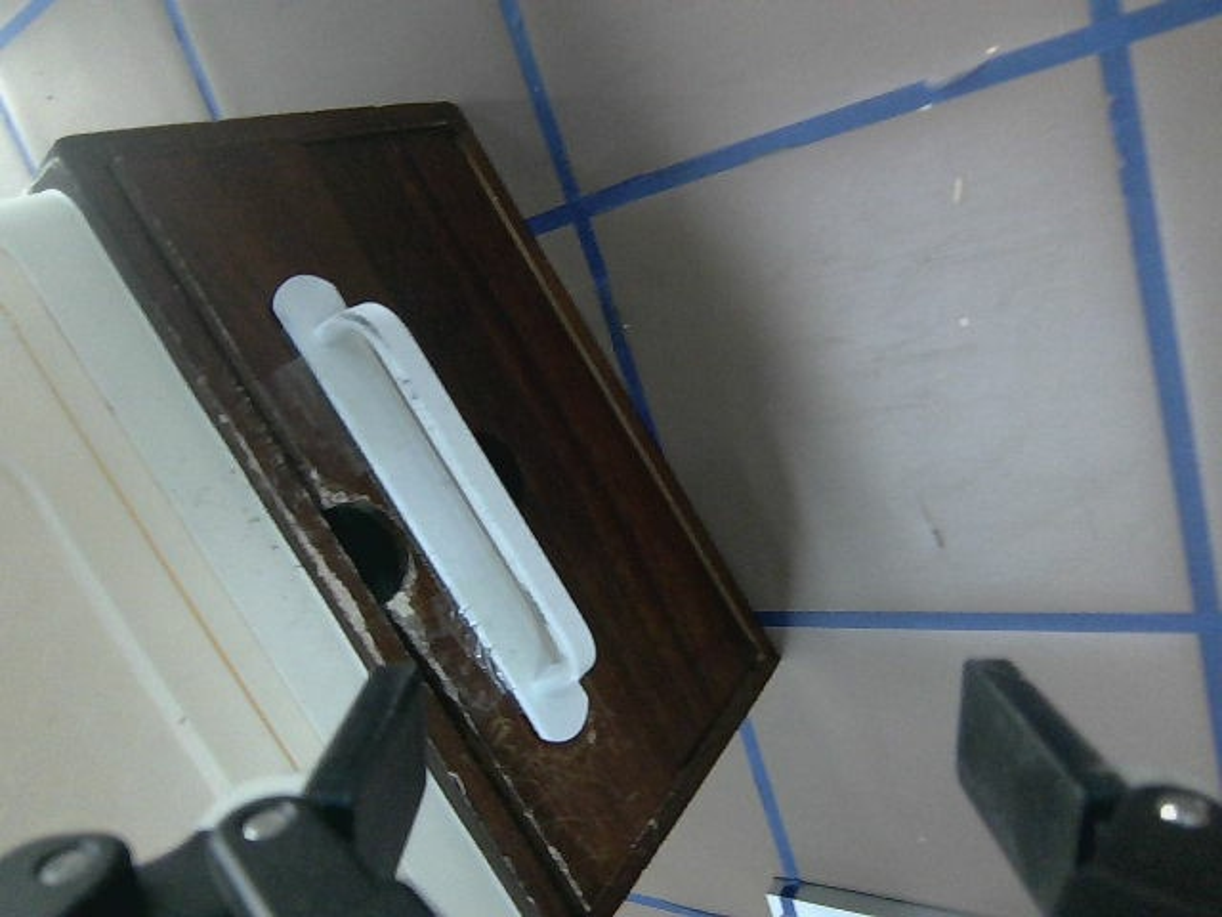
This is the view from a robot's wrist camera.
### Edge to edge, how wide is the handle? (Unit: cm) Round it.
roughly 4 centimeters

### What would the handle measure tip to tip? (Unit: cm) Round it.
roughly 20 centimeters

